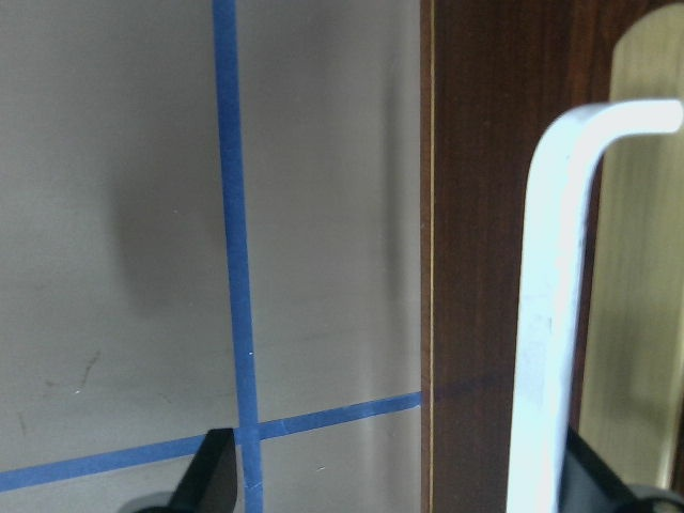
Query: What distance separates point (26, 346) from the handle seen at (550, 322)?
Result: 8.5 inches.
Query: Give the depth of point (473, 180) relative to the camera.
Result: 8.8 inches.
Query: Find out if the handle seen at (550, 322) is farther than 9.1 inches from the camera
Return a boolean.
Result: False
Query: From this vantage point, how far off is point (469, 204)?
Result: 9.0 inches.
